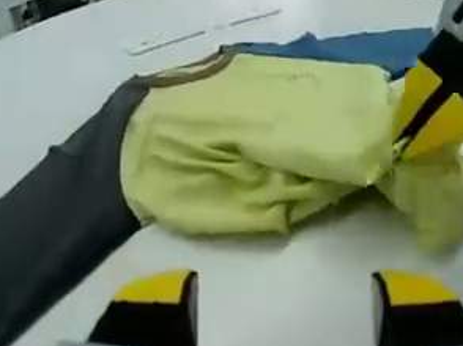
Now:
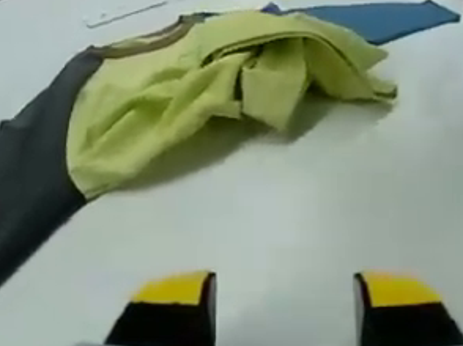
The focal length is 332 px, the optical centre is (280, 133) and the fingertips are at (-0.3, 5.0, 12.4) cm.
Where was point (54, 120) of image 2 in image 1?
[104, 148]
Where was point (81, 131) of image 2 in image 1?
[132, 160]
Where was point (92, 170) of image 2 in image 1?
[145, 199]
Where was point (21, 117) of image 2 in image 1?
[70, 142]
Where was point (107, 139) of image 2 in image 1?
[157, 170]
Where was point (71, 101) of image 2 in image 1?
[121, 130]
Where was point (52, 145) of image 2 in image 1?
[104, 173]
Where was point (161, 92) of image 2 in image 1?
[207, 124]
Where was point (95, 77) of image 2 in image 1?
[142, 107]
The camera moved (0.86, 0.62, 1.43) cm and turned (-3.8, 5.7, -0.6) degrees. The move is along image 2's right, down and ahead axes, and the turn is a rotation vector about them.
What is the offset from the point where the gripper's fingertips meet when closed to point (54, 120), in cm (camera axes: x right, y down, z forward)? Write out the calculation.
Match in image 1: (104, 148)
Lens distortion: too large to triangulate
Estimated depth: about 22.9 cm
Right of the camera: about -18.8 cm
Down from the camera: about -1.1 cm
Offset = (right, down, depth) - fingertips = (-18.8, -1.1, 22.9) - (-0.3, 5.0, 12.4) = (-18.5, -6.1, 10.5) cm
Is that point where the fingertips would close? no
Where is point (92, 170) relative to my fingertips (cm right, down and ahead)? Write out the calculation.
Match in image 1: (145, 199)
Lens distortion: too large to triangulate
Estimated depth: about 18.7 cm
Right of the camera: about -12.1 cm
Down from the camera: about 2.4 cm
Offset = (right, down, depth) - fingertips = (-12.1, 2.4, 18.7) - (-0.3, 5.0, 12.4) = (-11.8, -2.6, 6.3) cm
Is that point where the fingertips would close? no
